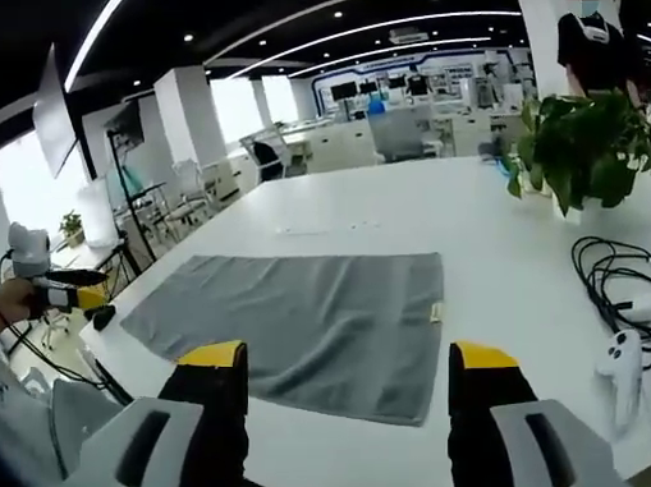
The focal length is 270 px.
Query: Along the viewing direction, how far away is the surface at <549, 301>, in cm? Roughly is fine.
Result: 30 cm
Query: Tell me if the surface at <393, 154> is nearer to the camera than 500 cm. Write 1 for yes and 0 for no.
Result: 1
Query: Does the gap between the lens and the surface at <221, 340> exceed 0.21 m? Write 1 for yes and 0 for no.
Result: 1
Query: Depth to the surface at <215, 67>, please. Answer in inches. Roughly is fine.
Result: 179 in
